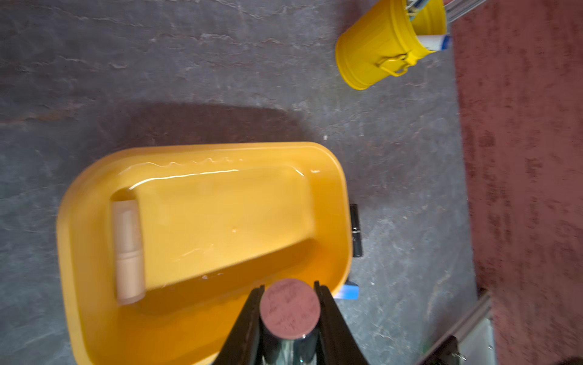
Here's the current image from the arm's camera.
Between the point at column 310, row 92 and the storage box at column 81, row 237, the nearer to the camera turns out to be the storage box at column 81, row 237.
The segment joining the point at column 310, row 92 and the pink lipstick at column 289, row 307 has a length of 287 mm.
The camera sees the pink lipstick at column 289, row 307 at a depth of 73 mm.
